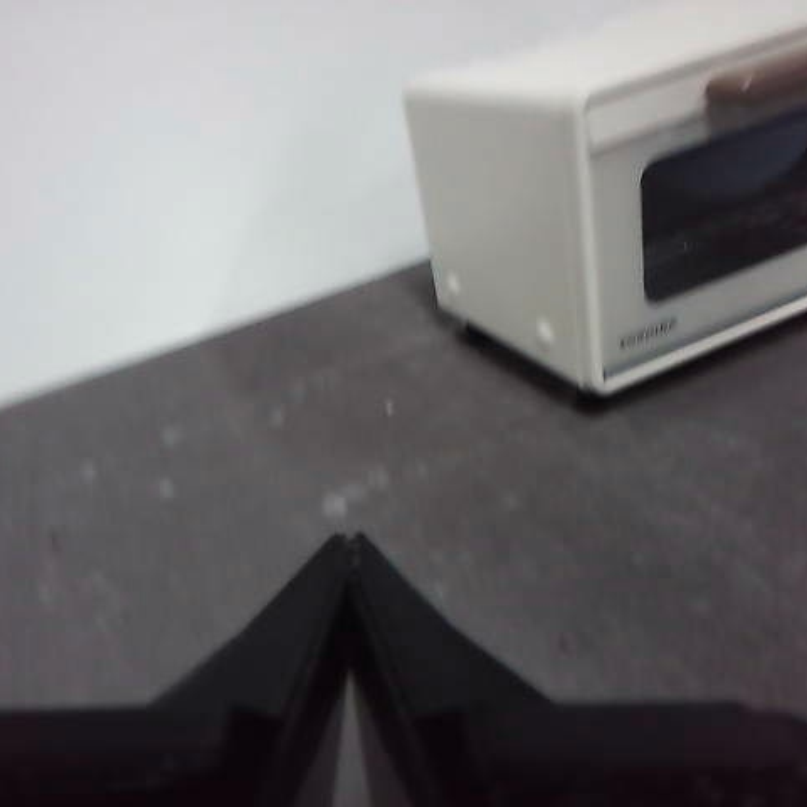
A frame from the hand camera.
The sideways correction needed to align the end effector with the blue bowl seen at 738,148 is 21.5 centimeters to the right.
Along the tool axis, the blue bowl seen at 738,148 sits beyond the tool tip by 33.0 centimeters.
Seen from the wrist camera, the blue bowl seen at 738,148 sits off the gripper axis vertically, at 5.6 centimeters up.
